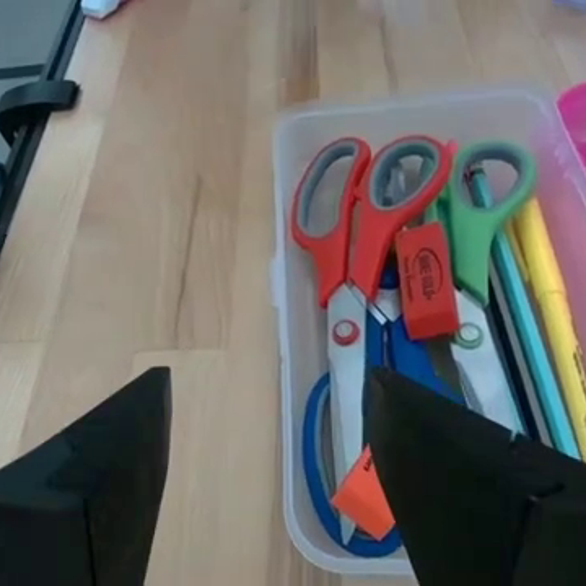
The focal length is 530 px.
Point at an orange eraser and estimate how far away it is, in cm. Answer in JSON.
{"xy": [420, 243], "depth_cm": 22.6}
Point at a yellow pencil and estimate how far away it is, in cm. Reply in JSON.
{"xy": [536, 249], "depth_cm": 23.0}
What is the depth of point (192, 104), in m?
0.34
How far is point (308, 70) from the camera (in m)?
0.34
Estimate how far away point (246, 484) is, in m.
0.21
